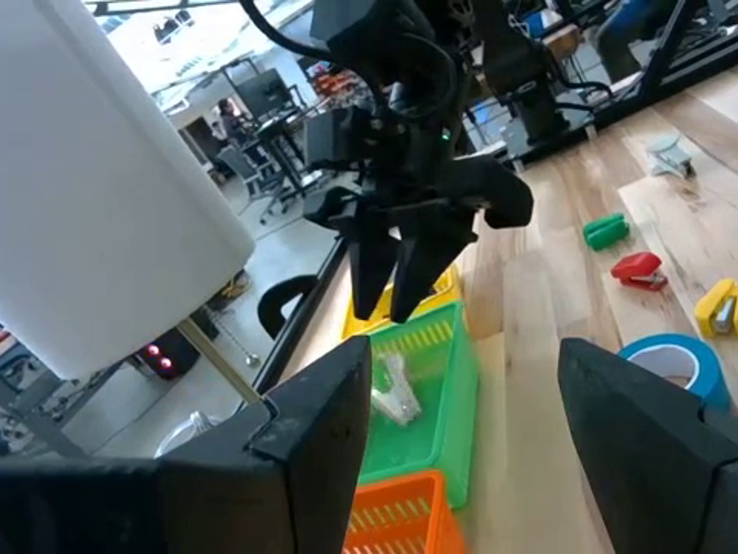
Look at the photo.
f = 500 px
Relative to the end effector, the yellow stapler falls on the right.
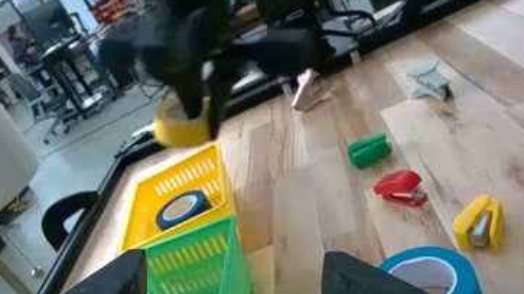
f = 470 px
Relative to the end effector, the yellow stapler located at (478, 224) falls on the right.
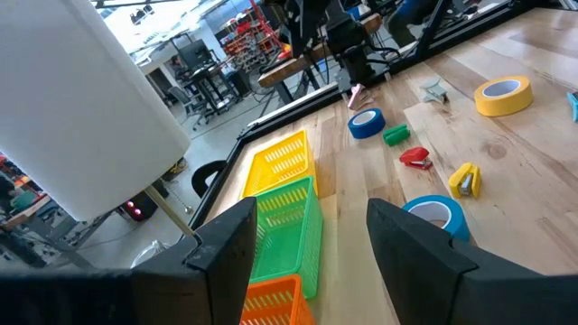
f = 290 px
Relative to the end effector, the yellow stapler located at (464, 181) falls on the right.
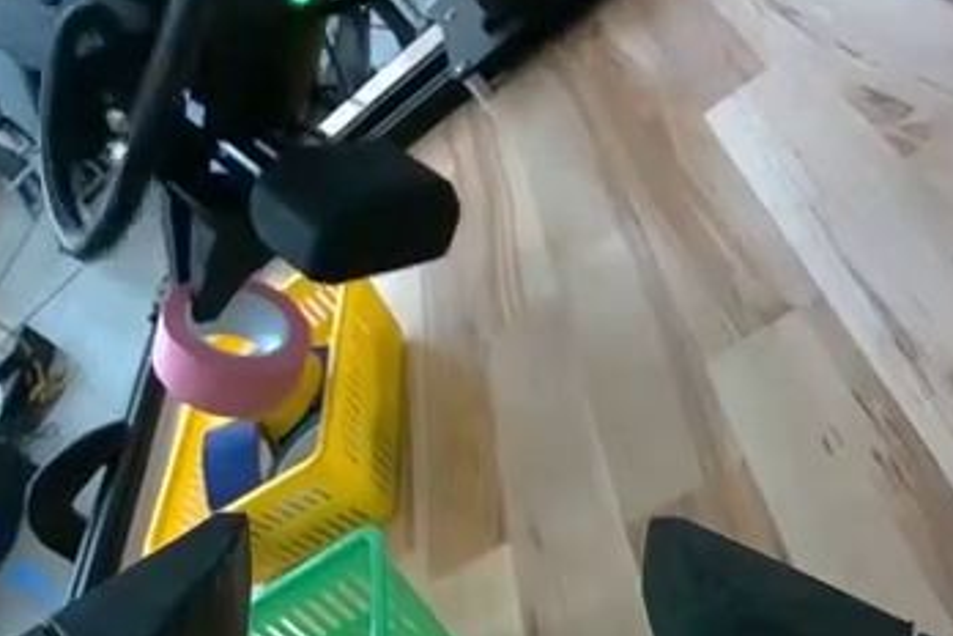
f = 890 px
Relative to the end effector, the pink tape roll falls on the left.
